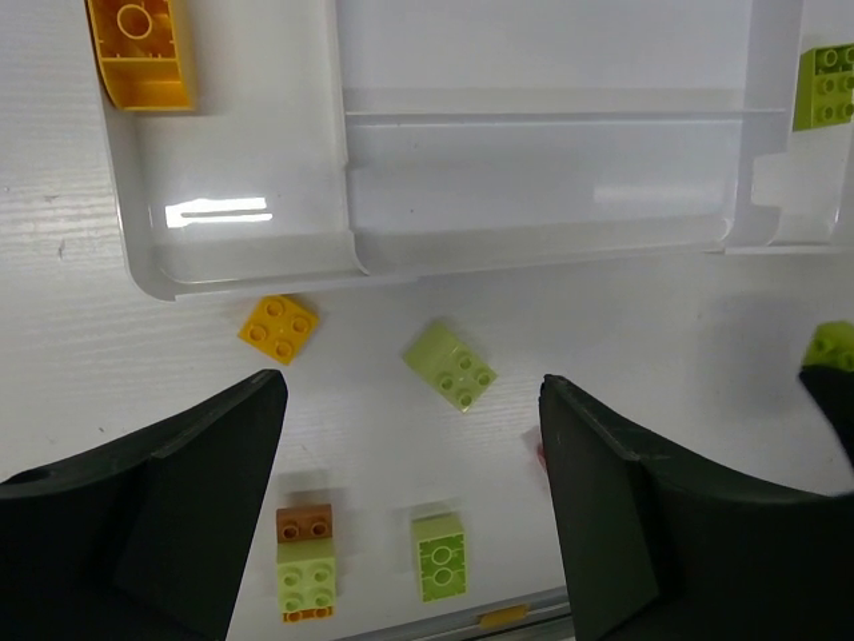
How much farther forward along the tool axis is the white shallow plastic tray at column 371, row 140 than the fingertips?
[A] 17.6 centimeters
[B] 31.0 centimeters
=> A
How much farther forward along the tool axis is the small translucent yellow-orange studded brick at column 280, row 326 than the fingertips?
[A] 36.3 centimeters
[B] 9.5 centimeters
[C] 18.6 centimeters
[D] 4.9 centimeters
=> B
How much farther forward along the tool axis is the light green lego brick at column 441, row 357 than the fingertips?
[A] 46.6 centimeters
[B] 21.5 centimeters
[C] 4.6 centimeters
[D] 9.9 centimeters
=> D
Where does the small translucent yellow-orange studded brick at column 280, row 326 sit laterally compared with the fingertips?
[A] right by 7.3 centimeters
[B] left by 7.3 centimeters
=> B
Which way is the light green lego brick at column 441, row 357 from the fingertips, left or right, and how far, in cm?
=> right by 1.3 centimeters
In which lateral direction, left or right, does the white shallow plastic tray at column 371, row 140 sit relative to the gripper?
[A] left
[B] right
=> A
